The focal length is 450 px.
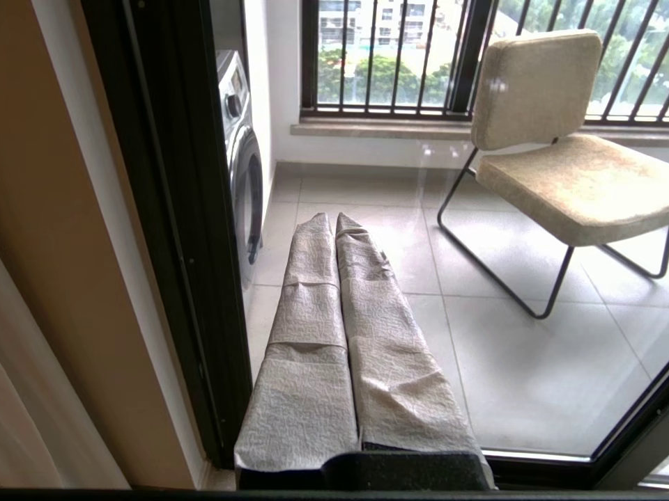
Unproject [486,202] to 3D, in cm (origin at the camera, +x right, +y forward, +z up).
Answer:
(68.4, 215.2, 21.7)

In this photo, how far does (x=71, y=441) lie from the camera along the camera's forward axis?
741mm

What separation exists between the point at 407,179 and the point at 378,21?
0.72 meters

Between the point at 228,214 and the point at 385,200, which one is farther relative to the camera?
the point at 385,200

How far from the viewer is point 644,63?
210.1cm

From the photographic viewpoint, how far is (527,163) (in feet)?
5.74

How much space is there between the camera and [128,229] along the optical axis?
60.1cm

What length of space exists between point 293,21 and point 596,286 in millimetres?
1583

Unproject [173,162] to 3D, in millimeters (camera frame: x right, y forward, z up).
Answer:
(-231, 632, 124)

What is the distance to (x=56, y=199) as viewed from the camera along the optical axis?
0.51m

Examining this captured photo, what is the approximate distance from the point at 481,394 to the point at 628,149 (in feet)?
3.69

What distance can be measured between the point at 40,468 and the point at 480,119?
65.52 inches

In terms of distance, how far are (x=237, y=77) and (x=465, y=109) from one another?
4.455 ft

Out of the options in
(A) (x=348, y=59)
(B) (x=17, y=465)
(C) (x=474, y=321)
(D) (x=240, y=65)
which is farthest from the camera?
(A) (x=348, y=59)

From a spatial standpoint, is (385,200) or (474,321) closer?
(474,321)

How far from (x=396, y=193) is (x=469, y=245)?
43.9 cm

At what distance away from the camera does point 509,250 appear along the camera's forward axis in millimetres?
1919

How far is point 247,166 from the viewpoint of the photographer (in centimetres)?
134.9

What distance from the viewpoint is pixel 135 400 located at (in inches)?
30.47

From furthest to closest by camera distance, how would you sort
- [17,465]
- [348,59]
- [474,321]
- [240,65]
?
[348,59] → [474,321] → [240,65] → [17,465]

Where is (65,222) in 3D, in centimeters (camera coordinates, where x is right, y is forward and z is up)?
(-33.2, 53.4, 3.5)

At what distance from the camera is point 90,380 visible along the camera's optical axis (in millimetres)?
739

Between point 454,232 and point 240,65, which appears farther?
point 454,232
